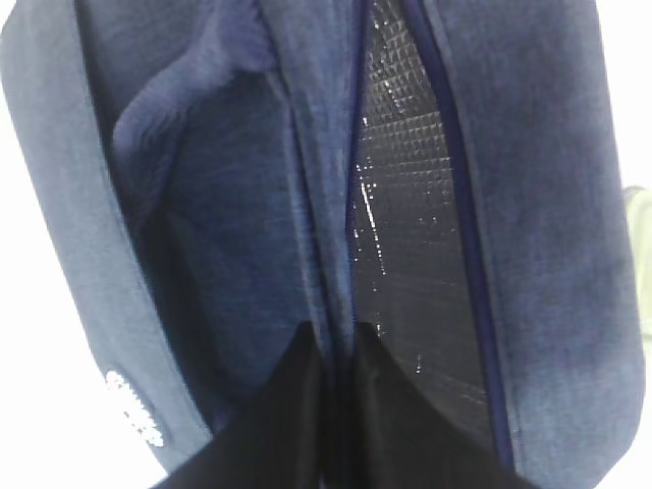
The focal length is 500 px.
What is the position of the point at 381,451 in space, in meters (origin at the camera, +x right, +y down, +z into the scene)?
(0.008, 0.030, 0.069)

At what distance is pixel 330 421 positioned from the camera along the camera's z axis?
0.312ft

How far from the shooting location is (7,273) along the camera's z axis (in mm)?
227

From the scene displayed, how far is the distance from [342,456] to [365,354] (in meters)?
0.019

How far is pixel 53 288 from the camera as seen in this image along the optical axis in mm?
237

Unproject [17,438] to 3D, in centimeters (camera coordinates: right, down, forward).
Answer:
(-14.0, 9.6, 22.9)

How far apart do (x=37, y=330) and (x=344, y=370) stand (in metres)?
0.195

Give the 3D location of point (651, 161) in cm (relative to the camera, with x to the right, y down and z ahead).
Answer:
(38.5, -7.9, 59.8)

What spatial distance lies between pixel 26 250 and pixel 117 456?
0.368 ft

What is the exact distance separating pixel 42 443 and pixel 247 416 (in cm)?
20.8

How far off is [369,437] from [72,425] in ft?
0.727

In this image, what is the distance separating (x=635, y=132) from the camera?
574mm

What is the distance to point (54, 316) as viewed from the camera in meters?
0.238

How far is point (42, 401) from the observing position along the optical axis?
0.235m

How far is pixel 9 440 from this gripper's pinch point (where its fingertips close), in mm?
191

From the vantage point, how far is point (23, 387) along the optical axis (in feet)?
0.758

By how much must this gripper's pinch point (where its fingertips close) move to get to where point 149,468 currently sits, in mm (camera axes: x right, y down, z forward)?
(-95, 90, 144)

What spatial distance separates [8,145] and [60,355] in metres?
0.099

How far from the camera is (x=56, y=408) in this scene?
23.9 cm

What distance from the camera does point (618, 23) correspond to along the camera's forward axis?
551mm
